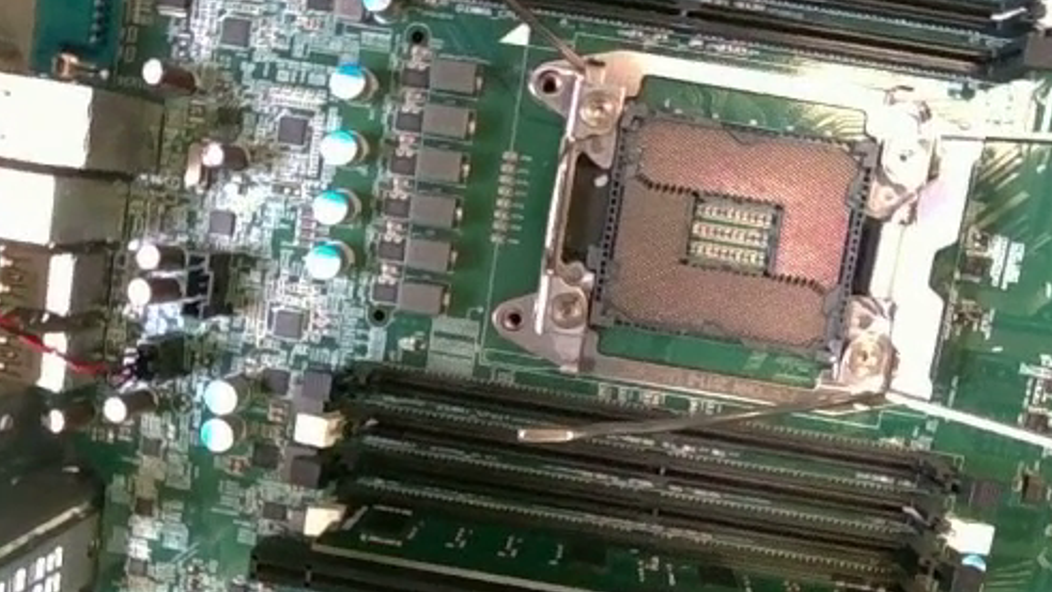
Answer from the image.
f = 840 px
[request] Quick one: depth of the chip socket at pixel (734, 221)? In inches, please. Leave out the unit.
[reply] 8
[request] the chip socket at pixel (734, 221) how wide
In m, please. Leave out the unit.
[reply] 0.06
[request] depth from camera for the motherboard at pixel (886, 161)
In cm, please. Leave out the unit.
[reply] 19
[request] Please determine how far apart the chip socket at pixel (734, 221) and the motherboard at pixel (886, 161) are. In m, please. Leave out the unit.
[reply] 0.04
